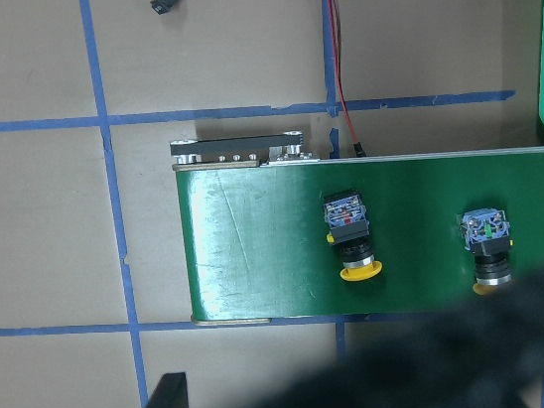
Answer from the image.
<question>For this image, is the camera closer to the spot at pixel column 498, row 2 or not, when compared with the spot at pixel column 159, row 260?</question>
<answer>yes</answer>
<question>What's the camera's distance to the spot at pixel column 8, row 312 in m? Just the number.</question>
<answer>0.545</answer>
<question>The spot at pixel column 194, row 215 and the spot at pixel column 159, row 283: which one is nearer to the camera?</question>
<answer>spot at pixel column 194, row 215</answer>
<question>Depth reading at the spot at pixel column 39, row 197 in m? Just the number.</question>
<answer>0.513</answer>
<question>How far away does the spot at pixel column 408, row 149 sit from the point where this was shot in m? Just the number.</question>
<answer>0.478</answer>
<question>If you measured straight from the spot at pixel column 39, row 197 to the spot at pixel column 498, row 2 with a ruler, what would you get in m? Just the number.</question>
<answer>0.516</answer>
